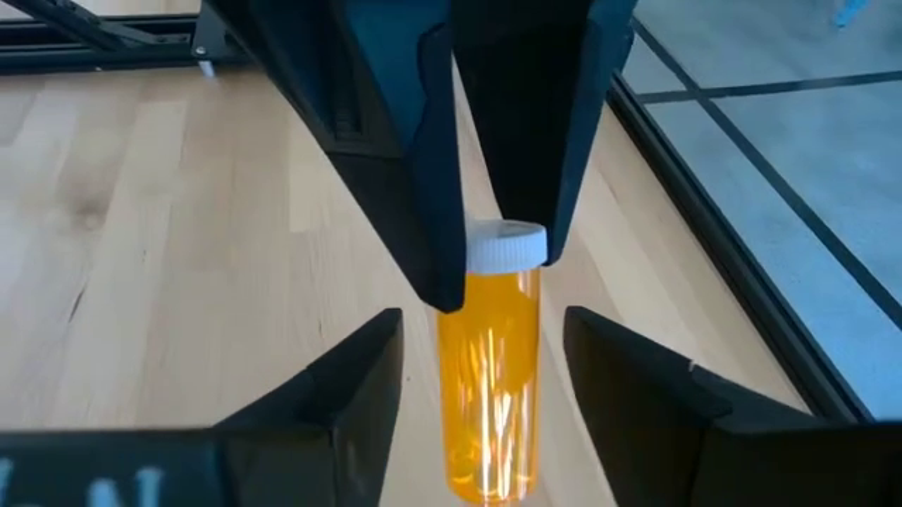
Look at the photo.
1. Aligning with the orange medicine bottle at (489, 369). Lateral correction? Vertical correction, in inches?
0.1 left; 0.1 down
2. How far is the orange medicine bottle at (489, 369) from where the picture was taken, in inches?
3.8
